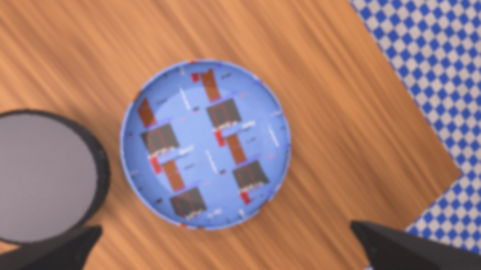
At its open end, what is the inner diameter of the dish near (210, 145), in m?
0.118
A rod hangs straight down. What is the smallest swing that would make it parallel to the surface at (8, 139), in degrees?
90
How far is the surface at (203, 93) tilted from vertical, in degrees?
87
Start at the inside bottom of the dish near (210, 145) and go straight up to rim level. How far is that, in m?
0.016
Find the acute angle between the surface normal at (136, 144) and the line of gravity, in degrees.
40
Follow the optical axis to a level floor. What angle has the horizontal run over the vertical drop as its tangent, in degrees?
13
